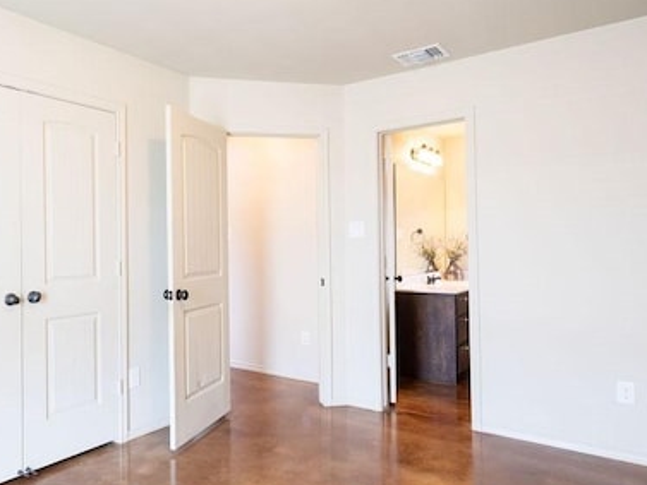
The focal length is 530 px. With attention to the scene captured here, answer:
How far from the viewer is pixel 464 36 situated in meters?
3.17

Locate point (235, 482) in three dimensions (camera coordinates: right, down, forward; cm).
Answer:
(-45, 121, 262)

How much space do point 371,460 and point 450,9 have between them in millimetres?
2427

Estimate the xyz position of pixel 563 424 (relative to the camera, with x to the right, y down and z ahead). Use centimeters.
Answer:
(136, 105, 328)

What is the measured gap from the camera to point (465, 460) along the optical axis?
3035 mm

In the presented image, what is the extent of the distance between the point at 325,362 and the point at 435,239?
2314mm

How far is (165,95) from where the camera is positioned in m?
3.42

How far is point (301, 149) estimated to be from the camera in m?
4.74

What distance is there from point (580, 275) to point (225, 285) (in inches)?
85.7

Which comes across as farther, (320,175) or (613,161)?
(320,175)

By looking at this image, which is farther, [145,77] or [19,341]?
[145,77]

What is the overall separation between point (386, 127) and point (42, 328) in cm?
261

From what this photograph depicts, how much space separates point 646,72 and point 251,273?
3290 mm

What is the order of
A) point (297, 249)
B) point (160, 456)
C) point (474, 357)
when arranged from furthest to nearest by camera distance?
point (297, 249) > point (474, 357) > point (160, 456)

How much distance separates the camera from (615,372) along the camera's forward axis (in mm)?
3143

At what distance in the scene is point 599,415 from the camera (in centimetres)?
318

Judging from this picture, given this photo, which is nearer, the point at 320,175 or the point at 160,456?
the point at 160,456

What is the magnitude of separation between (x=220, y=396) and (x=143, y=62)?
2.28 metres

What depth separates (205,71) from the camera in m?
3.52

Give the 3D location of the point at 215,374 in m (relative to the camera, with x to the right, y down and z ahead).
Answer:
(-0.74, 0.90, 3.50)

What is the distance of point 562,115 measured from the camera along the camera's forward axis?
327 cm

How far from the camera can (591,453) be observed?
126 inches

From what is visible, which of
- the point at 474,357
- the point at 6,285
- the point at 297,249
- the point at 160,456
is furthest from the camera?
the point at 297,249
